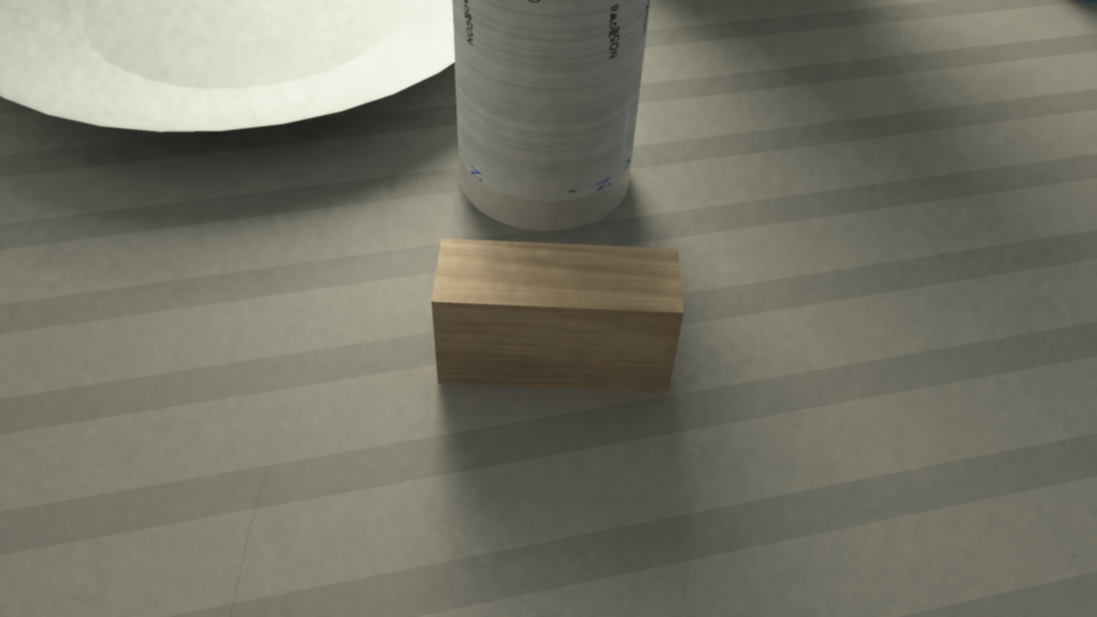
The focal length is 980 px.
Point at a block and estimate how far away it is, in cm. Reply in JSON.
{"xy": [556, 315], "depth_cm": 30.1}
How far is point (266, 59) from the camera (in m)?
0.450
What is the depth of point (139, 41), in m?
0.457
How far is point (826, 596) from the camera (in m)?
0.278
